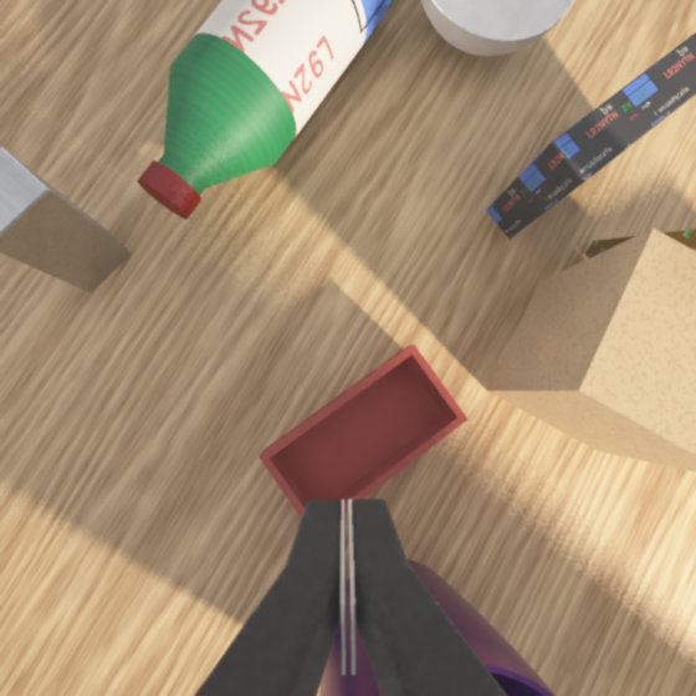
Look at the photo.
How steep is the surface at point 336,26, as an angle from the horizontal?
Around 53 deg
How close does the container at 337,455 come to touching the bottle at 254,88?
Around 13 centimeters
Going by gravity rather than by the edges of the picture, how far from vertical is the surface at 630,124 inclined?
Around 90 deg
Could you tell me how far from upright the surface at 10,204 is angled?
Around 90 deg
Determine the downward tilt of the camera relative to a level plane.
Around 83 deg
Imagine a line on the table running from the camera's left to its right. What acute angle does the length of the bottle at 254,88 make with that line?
Around 57 deg
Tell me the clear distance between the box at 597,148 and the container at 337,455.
Around 10 centimeters
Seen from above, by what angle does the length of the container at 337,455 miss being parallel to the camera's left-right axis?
Around 36 deg
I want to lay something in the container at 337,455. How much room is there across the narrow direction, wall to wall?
Around 4 centimeters
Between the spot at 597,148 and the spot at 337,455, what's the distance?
Around 21 centimeters
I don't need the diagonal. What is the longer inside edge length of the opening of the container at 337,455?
Around 10 centimeters
